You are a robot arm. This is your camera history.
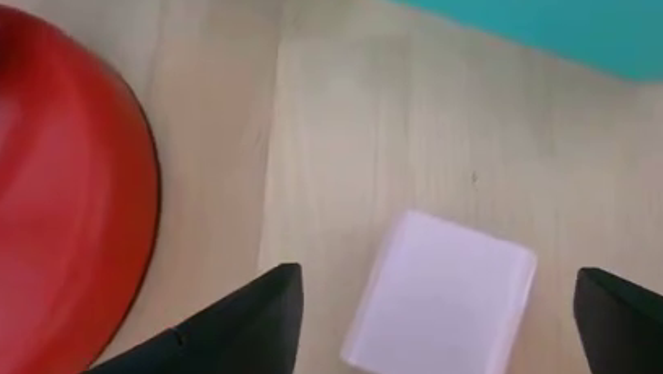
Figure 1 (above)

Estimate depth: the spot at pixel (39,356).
6.2 inches.
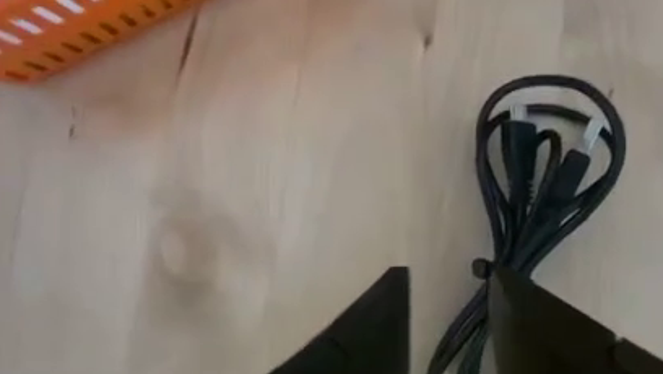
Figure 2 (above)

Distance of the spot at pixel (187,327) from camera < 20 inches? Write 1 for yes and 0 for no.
1
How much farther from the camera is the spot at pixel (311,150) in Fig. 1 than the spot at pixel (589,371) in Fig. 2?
4.6 inches.
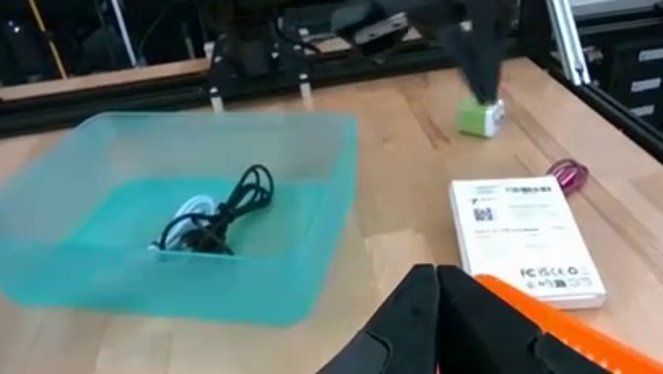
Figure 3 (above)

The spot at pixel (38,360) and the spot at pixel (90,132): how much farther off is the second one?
5.5 inches.
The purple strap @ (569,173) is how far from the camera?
17.3 inches.
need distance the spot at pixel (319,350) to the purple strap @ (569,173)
10.5 inches.
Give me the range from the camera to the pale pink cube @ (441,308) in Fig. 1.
5.2 inches.
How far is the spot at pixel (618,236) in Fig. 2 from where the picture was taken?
7.0 inches.
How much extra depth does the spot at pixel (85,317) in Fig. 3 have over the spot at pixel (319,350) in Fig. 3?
2.1 inches.
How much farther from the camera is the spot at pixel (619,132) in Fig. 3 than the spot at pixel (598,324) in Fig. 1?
17.0 inches.
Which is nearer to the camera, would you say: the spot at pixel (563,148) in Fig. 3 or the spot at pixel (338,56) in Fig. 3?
The spot at pixel (563,148) in Fig. 3.
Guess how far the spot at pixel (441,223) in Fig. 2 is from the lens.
7.2 inches.
